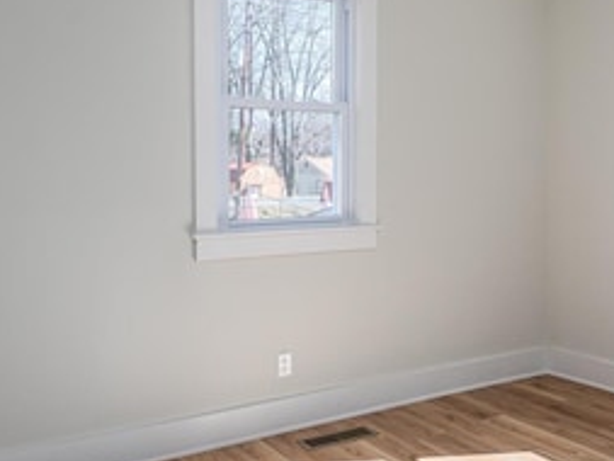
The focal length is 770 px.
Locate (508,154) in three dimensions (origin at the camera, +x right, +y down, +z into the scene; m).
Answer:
(1.25, -0.47, 4.61)

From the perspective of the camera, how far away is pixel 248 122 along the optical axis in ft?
12.6

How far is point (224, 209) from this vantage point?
3789mm

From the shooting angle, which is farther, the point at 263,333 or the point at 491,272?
the point at 491,272

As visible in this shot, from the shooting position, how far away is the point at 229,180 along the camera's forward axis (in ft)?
12.5

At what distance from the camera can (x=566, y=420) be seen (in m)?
3.89

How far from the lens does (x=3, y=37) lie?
324cm

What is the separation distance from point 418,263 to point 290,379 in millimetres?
973

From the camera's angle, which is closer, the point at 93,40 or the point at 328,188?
the point at 93,40

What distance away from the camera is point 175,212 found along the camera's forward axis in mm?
3627

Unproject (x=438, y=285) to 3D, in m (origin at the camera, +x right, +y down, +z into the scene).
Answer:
(0.77, 0.31, 4.42)

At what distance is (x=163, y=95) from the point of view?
3.55 m

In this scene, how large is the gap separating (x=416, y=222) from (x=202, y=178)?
1.29m

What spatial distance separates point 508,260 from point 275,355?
1.63 m

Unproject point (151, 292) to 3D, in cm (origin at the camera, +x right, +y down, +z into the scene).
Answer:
(-67, 27, 360)

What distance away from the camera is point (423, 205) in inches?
170

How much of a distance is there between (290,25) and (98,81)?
1029 mm

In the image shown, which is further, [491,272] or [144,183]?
[491,272]

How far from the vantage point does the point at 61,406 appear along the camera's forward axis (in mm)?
3461

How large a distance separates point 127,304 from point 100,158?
65cm

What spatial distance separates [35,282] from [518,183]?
2788mm
